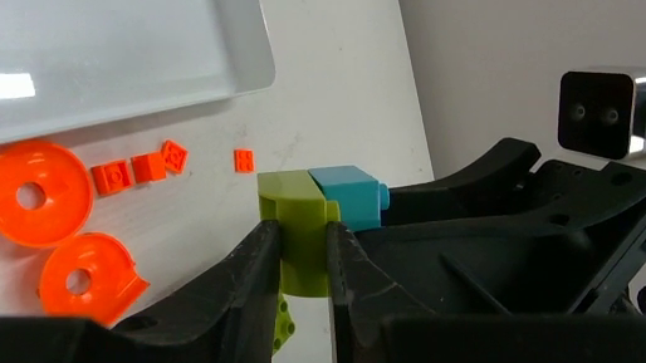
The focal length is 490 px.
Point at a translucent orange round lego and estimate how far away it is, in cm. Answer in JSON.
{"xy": [43, 165], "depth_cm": 22.2}
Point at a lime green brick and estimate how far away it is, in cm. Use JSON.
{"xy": [292, 199], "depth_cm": 14.6}
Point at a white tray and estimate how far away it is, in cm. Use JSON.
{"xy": [73, 14], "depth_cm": 25.5}
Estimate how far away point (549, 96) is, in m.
0.606
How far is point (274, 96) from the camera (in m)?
0.394
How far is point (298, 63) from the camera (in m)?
0.426
